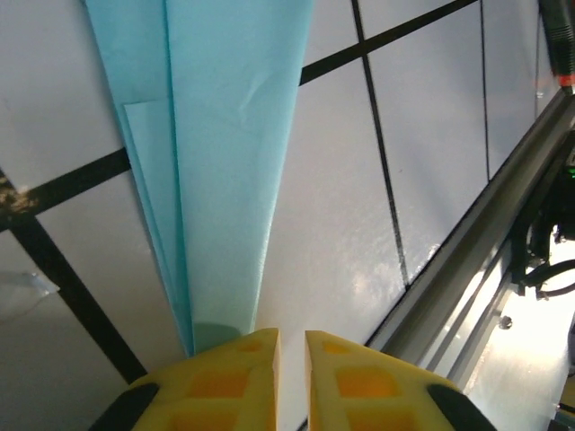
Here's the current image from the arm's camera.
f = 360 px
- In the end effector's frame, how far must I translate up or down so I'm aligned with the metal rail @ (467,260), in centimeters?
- 4.0 centimeters down.
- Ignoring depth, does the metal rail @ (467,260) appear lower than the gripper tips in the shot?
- No.
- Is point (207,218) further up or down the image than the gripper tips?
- Up.
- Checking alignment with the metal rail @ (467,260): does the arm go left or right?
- Right.
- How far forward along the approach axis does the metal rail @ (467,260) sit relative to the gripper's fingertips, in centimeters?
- 10.3 centimeters.
